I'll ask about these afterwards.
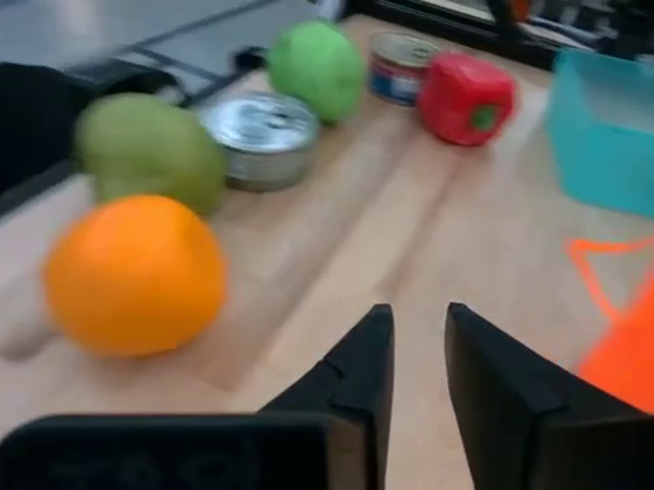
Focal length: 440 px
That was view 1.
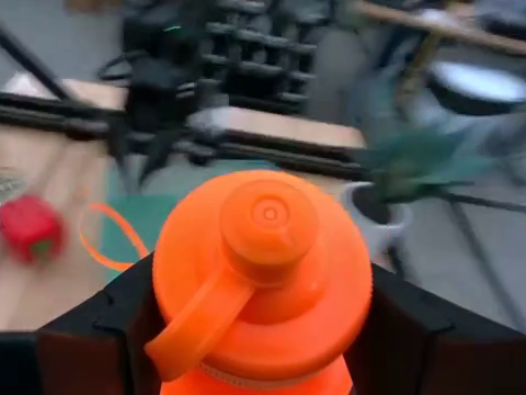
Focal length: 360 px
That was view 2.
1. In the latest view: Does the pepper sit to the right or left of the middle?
left
